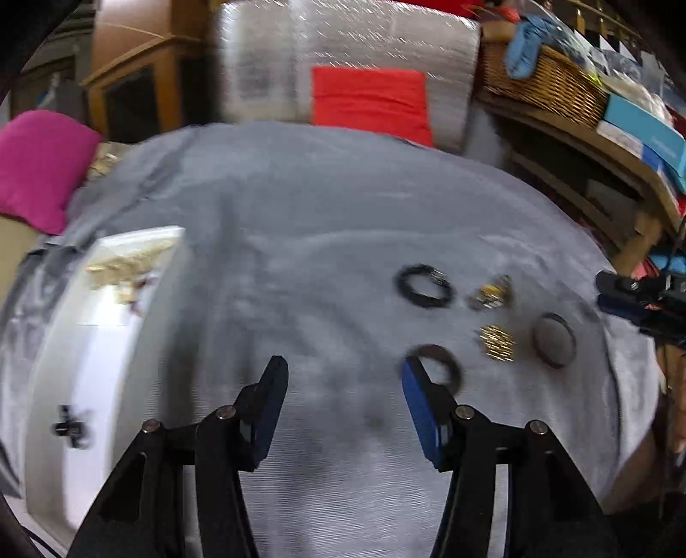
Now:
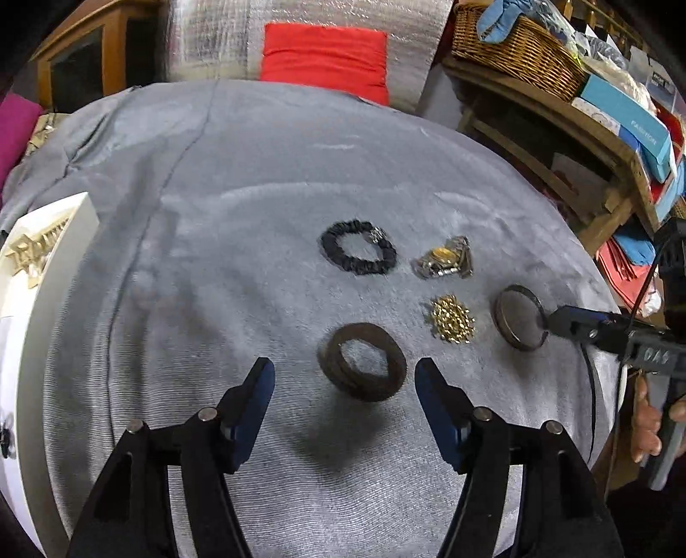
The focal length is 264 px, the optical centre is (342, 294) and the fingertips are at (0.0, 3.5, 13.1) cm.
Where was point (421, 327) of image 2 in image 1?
[473, 348]
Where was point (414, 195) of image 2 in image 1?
[465, 239]
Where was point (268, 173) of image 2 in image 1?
[341, 220]
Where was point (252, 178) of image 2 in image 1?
[327, 224]
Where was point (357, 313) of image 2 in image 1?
[425, 337]
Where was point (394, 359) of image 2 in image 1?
[454, 372]
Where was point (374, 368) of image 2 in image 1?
[439, 378]
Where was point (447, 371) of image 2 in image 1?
[494, 382]
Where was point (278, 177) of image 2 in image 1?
[350, 224]
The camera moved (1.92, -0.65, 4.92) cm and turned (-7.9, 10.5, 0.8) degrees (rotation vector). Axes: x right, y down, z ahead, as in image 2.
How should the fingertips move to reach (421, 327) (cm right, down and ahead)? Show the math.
Same point in image 1: (473, 348)
Lens distortion: too large to triangulate
Estimated depth ≈ 17.0 cm
Right of the camera ≈ 5.3 cm
Down from the camera ≈ 2.2 cm
From the fingertips = (right, down, depth) - fingertips = (5.3, 2.2, 17.0) - (0.0, 3.5, 13.1) = (5.3, -1.3, 3.9) cm
If I closed now, would that point be between the fingertips? no
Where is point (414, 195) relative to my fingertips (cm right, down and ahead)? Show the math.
Same point in image 1: (465, 239)
Lens distortion: small
With the camera's turn undone = (465, 239) rotated by (7.9, -10.5, -0.8) degrees = (413, 203)
Parallax in y = 203 - 195 = 8 px, too small to triangulate
Estimated depth ≈ 26.2 cm
Right of the camera ≈ 7.7 cm
Down from the camera ≈ -10.7 cm
From the fingertips = (right, down, depth) - fingertips = (7.7, -10.7, 26.2) - (0.0, 3.5, 13.1) = (7.7, -14.2, 13.1) cm
If I closed now, would that point be between the fingertips? no
